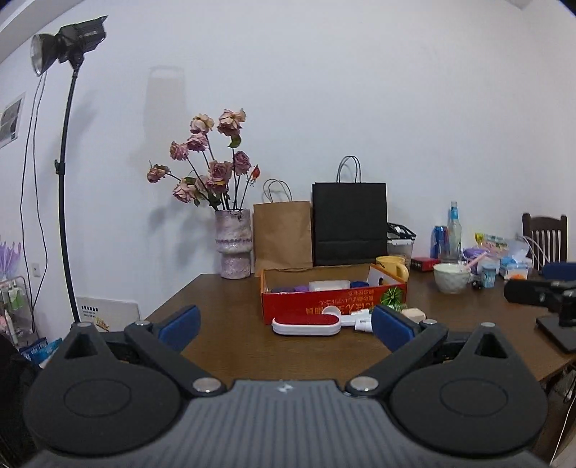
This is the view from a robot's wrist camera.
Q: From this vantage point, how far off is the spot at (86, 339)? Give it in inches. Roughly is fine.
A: About 3 inches.
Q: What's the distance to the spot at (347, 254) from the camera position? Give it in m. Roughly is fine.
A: About 0.91 metres.
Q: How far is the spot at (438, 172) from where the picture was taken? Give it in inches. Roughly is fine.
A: About 38 inches.
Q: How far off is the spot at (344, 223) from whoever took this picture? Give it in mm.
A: About 899 millimetres.
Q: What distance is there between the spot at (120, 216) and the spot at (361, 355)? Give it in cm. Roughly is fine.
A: About 110 centimetres.
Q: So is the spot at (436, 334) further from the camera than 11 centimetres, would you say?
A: No.
